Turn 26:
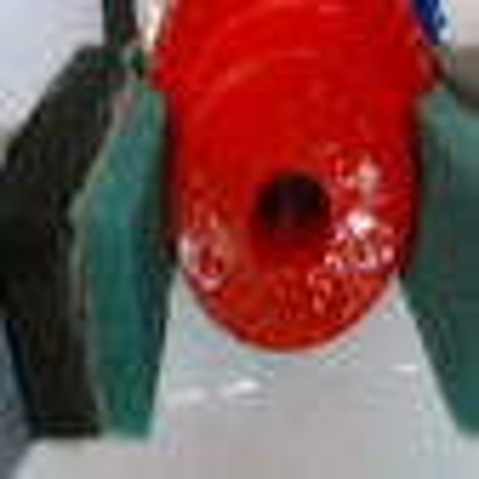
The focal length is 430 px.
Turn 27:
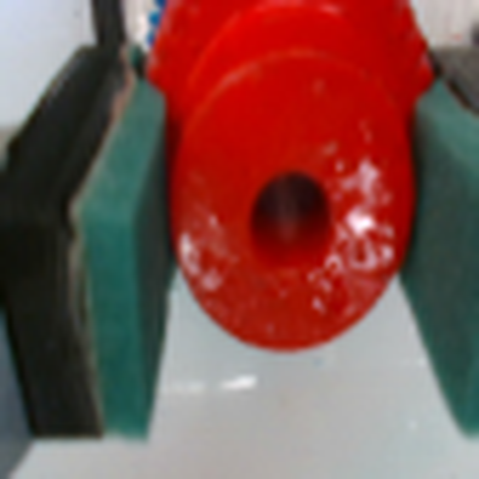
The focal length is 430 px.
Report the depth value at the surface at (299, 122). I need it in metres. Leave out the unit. 0.094
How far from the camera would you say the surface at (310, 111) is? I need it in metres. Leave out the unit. 0.093
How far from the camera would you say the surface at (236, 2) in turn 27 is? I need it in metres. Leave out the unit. 0.101
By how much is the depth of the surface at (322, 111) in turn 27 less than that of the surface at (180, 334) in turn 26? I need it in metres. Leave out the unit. 0.218
